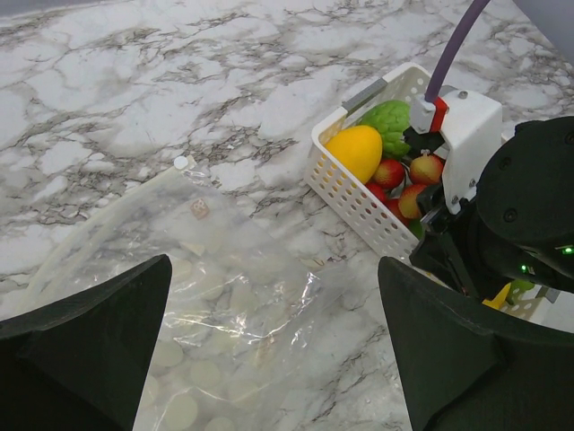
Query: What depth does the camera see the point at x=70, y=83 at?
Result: The point at x=70, y=83 sits about 18.4in away.
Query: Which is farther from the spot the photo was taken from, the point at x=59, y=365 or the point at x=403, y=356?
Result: Looks like the point at x=403, y=356.
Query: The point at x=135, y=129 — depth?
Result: It's roughly 17.8in from the lens.
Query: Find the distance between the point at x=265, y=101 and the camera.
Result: Roughly 19.7in.
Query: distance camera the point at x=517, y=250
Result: Somewhere near 8.6in.
